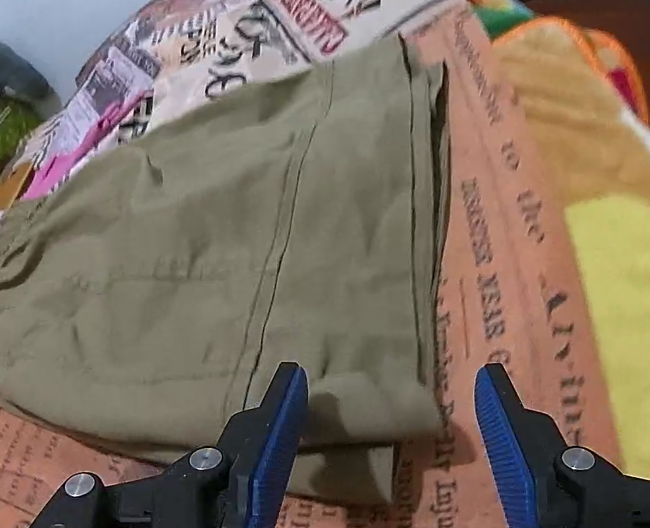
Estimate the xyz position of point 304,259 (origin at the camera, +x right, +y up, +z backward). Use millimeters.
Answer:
(-10, 2, -205)

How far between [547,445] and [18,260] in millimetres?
341

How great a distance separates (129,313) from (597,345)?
0.725 feet

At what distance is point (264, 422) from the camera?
0.09m

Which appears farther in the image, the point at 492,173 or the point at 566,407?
the point at 492,173

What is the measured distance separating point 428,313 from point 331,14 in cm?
43.8

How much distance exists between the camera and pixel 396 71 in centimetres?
30.8

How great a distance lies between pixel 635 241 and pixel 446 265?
10.2 cm

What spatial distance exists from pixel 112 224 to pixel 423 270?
199mm

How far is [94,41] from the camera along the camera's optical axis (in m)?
1.43

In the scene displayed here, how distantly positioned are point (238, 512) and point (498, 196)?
21.6 centimetres

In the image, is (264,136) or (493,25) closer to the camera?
(264,136)

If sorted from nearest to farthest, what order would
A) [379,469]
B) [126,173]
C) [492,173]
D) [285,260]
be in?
[379,469]
[285,260]
[492,173]
[126,173]

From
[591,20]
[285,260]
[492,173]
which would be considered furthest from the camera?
[591,20]

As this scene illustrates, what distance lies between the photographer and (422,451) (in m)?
0.15

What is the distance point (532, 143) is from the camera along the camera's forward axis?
24.2 cm

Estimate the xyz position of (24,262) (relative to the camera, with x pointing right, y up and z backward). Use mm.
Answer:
(-219, 2, -263)

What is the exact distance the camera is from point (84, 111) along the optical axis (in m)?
0.70

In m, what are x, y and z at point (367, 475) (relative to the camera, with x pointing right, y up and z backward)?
(0.012, -0.069, -0.130)

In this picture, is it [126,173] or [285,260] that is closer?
[285,260]

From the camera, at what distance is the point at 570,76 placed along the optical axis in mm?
260

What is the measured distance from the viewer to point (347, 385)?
0.14 m

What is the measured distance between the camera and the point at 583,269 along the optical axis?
186 mm
